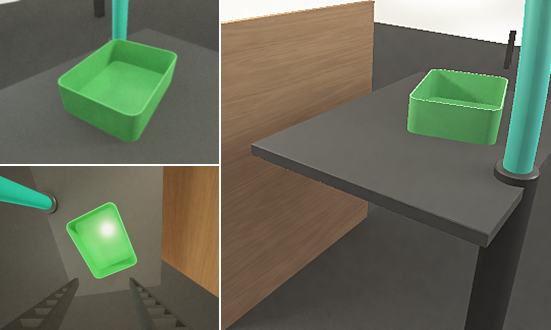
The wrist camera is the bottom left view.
What is the depth value of the point at (186, 256)? (Unit: centimetres) Number only.
55.8

What is the depth value of the bin at (102, 240)? (Unit: centimetres) Number only.
43.7

What is the depth value of the point at (69, 324)? (Unit: centimetres) Number only.
163.8

What is the depth value of the point at (146, 253)? (Unit: centimetres) Number only.
46.3

What is the depth value of the point at (183, 303)? (Unit: centimetres) Number only.
150.1

